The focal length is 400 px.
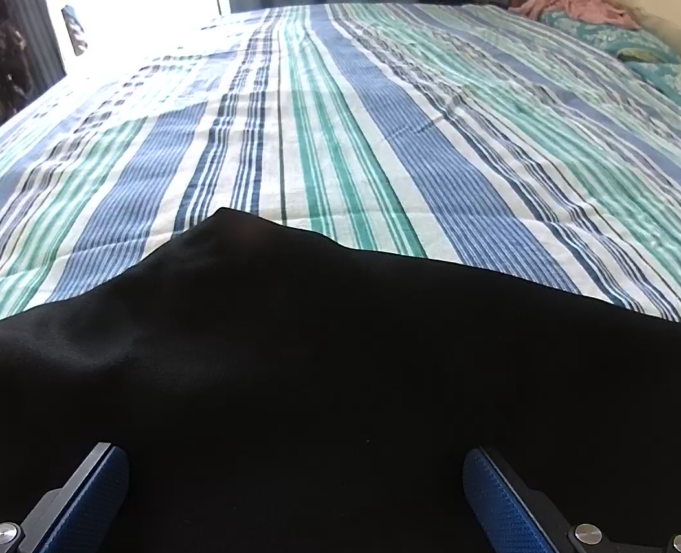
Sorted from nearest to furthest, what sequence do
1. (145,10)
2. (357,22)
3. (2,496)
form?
1. (2,496)
2. (357,22)
3. (145,10)

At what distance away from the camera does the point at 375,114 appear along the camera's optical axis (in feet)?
1.083

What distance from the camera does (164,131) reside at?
0.331m

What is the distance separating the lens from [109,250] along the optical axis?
0.195 metres

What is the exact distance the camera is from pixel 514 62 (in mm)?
607

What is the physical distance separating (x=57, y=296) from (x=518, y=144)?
344 millimetres

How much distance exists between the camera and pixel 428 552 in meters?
0.077

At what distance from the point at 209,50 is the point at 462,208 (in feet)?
2.225

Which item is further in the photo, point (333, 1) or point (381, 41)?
point (333, 1)

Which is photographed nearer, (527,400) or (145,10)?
(527,400)

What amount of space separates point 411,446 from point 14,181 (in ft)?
1.458

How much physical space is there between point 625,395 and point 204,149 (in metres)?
0.300

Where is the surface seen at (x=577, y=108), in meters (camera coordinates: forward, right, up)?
(0.439, 0.324, 0.237)

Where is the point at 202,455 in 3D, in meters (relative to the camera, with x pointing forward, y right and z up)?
(0.089, -0.035, -0.045)

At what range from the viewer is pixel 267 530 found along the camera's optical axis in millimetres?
78

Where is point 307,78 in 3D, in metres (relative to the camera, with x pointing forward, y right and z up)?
(0.430, -0.033, 0.234)

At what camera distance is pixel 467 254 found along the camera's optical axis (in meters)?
0.181

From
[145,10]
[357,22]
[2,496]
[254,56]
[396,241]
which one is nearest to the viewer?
[2,496]

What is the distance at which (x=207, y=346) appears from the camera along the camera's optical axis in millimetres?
110

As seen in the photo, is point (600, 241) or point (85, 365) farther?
point (600, 241)

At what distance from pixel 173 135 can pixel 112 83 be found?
421 mm

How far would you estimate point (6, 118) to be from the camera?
155.0 cm

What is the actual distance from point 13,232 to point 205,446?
27.7cm
